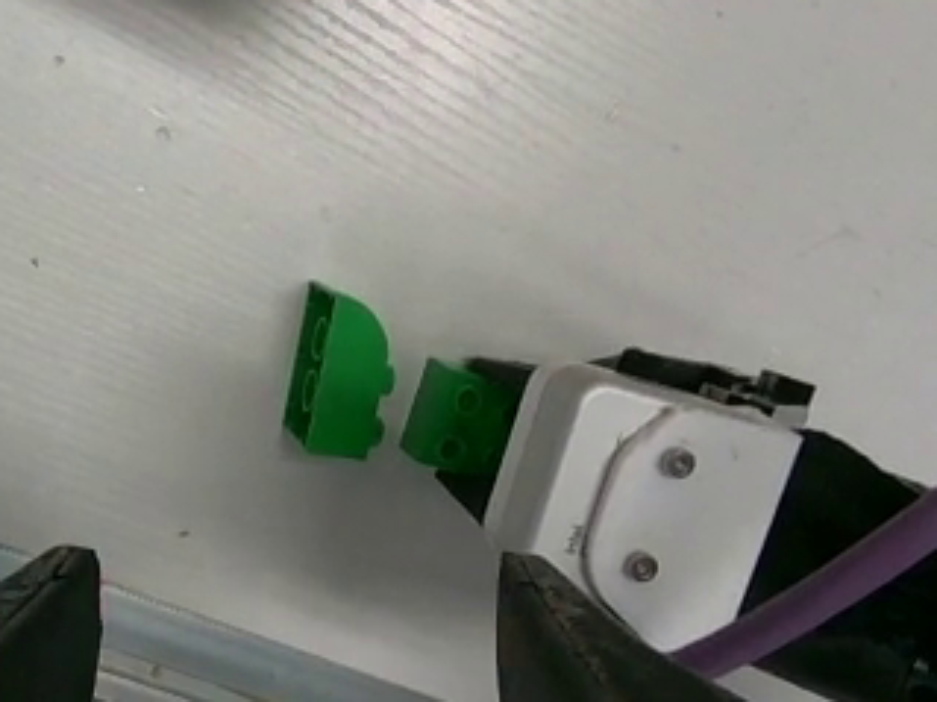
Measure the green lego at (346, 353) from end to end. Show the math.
Actual size ≈ 4.5 cm
Edge pixels: (328, 453), (356, 300)
Size in pixels = √((356 - 328)² + (453 - 300)²) = 156 px
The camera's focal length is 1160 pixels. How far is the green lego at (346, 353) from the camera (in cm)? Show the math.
Depth = focal length × actual size / size in pixels = 1160 × 4.5 / 156 = 33.5 cm
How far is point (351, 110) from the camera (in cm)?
34.5
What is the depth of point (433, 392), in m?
0.365
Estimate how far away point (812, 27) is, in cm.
37.6
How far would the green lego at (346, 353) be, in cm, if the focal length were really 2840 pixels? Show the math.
Depth = focal length × actual size / size in pixels = 2840 × 4.5 / 156 = 81.9 cm
